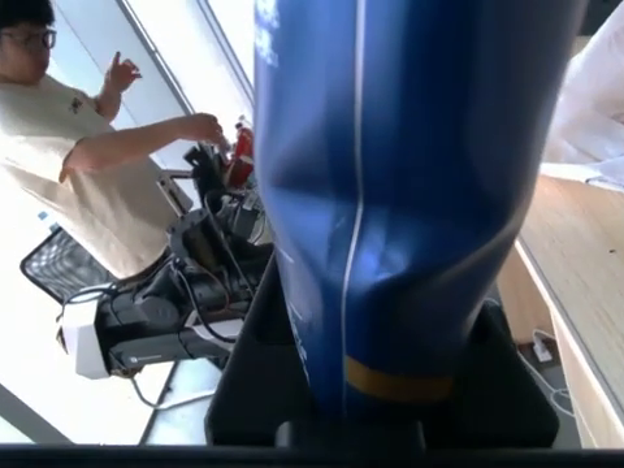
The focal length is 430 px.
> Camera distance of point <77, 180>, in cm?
Around 104.5 cm.
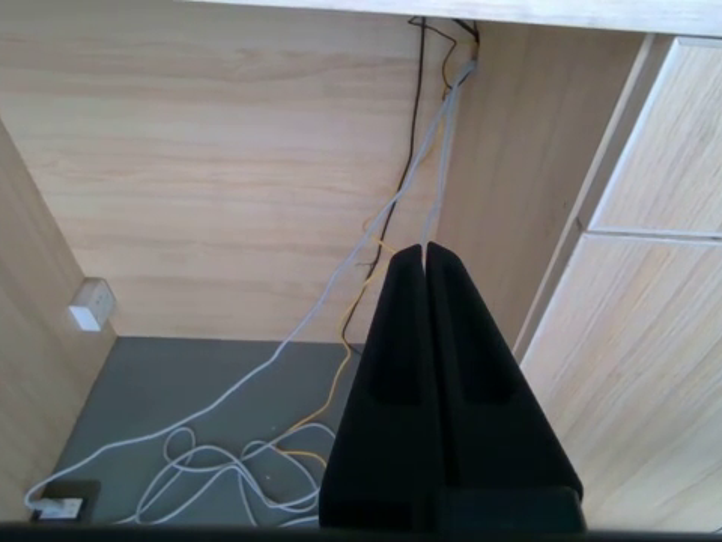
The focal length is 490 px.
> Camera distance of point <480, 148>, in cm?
Around 61.8 cm.
